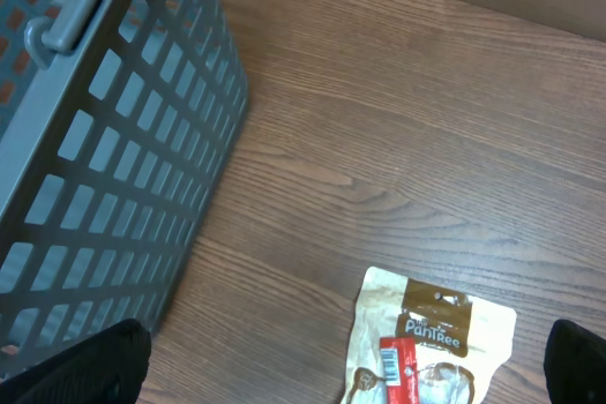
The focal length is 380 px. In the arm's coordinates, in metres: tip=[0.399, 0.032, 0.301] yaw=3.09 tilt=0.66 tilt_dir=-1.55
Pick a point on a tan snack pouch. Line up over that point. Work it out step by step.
Tan snack pouch: at (458, 327)
Where the gripper would land: (354, 300)
Offset right in the image ~ 0.102 m
Offset up in the image ~ -0.024 m
Image right, in the arm's axes = (cos(yaw), sin(yaw)) = (cos(3.09), sin(3.09)) = (-0.999, 0.052)
Image up, in the arm's axes = (-sin(yaw), cos(yaw)) = (-0.052, -0.999)
Move = offset right * image right + offset up * image up = 0.102 * (-0.999, 0.052) + (-0.024) * (-0.052, -0.999) = (-0.101, 0.029) m
New position = tip + move = (0.399, 0.032) + (-0.101, 0.029) = (0.298, 0.061) m
Length of the move = sqrt((-0.101)**2 + 0.029**2) = 0.105 m
Lined up already (within 0.02 m)? 0.105 >= 0.02, so no
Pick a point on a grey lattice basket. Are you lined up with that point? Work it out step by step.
Grey lattice basket: at (94, 191)
Where the gripper would land: (354, 300)
Offset right in the image ~ -0.149 m
Offset up in the image ~ 0.066 m
Image right, in the arm's axes = (cos(yaw), sin(yaw)) = (cos(3.09), sin(3.09)) = (-0.999, 0.052)
Image up, in the arm's axes = (-sin(yaw), cos(yaw)) = (-0.052, -0.999)
Move = offset right * image right + offset up * image up = -0.149 * (-0.999, 0.052) + 0.066 * (-0.052, -0.999) = (0.145, -0.074) m
New position = tip + move = (0.399, 0.032) + (0.145, -0.074) = (0.544, -0.042) m
Length of the move = sqrt(0.145**2 + (-0.074)**2) = 0.163 m
Lined up (within 0.02 m)? 0.163 >= 0.02, so no
